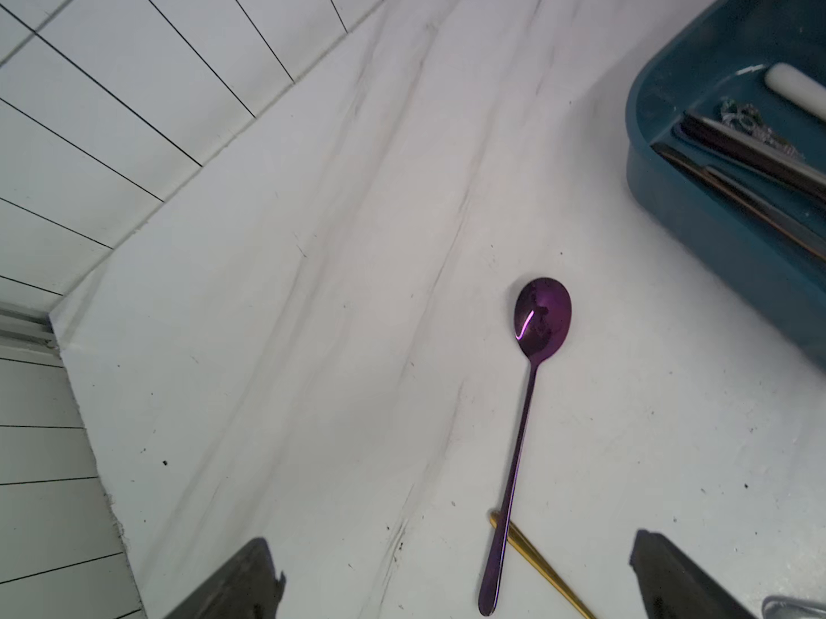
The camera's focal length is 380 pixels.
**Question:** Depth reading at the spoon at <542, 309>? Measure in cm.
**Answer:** 26 cm

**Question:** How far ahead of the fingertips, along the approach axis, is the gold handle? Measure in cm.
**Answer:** 10 cm

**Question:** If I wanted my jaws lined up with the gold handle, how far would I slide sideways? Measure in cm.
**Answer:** right 5 cm

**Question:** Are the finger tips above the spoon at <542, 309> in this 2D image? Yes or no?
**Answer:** no

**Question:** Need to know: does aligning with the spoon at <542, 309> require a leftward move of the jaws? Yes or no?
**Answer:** no

